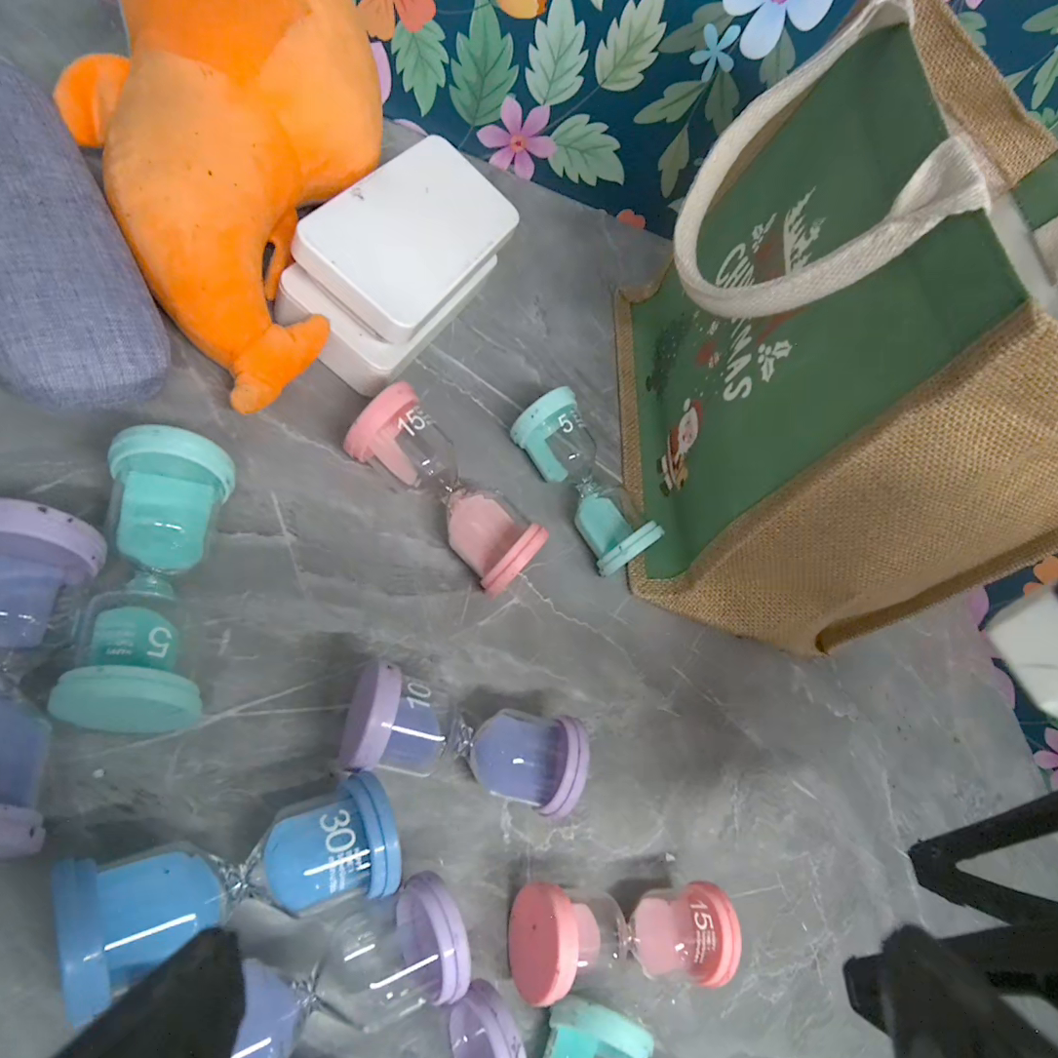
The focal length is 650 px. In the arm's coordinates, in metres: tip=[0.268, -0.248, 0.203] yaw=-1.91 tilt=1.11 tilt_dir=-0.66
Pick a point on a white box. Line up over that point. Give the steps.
White box: pixel (399, 241)
Spot straight below the gripper: (298, 990)
Gap right in the picture ~ -0.026 m (measured parallel to the ground, though from here the point appears right of the landing spot)
Gap up in the picture ~ 0.306 m
Picture right, in the arm's axes = (cos(yaw), sin(yaw)) = (cos(-1.91), sin(-1.91)) = (-0.333, -0.943)
Picture up, in the arm's axes = (-sin(yaw), cos(yaw)) = (0.943, -0.333)
Move = gap right * picture right + gap up * picture up = -0.026 * (-0.333, -0.943) + 0.306 * (0.943, -0.333) = (0.297, -0.077) m
New position = tip + move = (0.268, -0.248) + (0.297, -0.077) = (0.565, -0.325) m
Length of the move = sqrt(0.297**2 + (-0.077)**2) = 0.307 m
Lined up already (within 0.02 m)? 0.307 >= 0.02, so no
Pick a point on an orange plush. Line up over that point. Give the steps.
Orange plush: pixel (236, 111)
Spot straight below the gripper: (298, 990)
Gap right in the picture ~ -0.106 m
Gap up in the picture ~ 0.308 m
Picture right, in the arm's axes = (cos(yaw), sin(yaw)) = (cos(-1.91), sin(-1.91)) = (-0.333, -0.943)
Picture up, in the arm's axes = (-sin(yaw), cos(yaw)) = (0.943, -0.333)
Move = gap right * picture right + gap up * picture up = -0.106 * (-0.333, -0.943) + 0.308 * (0.943, -0.333) = (0.326, -0.003) m
New position = tip + move = (0.268, -0.248) + (0.326, -0.003) = (0.594, -0.251) m
Length of the move = sqrt(0.326**2 + (-0.003)**2) = 0.326 m
Lined up already (within 0.02 m)? 0.326 >= 0.02, so no
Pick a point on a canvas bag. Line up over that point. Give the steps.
Canvas bag: pixel (912, 396)
Spot straight below the gripper: (298, 990)
Gap right in the picture ~ 0.167 m
Gap up in the picture ~ 0.201 m
Picture right, in the arm's axes = (cos(yaw), sin(yaw)) = (cos(-1.91), sin(-1.91)) = (-0.333, -0.943)
Picture up, in the arm's axes = (-sin(yaw), cos(yaw)) = (0.943, -0.333)
Move = gap right * picture right + gap up * picture up = 0.167 * (-0.333, -0.943) + 0.201 * (0.943, -0.333) = (0.134, -0.224) m
New position = tip + move = (0.268, -0.248) + (0.134, -0.224) = (0.402, -0.472) m
Length of the move = sqrt(0.134**2 + (-0.224)**2) = 0.261 m
Lined up already (within 0.02 m)? 0.261 >= 0.02, so no
